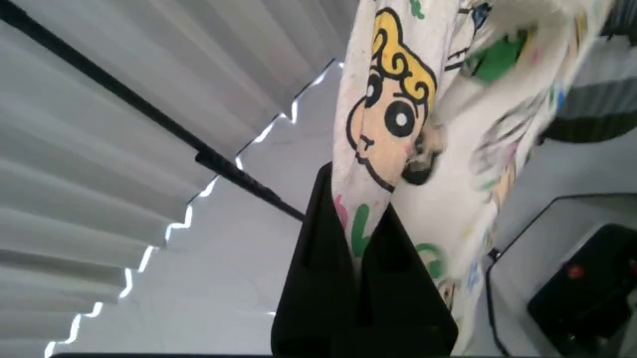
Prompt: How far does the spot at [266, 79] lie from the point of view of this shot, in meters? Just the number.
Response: 1.366

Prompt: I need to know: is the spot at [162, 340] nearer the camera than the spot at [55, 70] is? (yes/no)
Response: no

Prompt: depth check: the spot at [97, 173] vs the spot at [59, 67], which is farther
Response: spot at [97, 173]

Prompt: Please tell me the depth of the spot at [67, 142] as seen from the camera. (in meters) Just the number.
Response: 1.061

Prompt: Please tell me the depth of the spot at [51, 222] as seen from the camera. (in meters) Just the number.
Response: 1.188

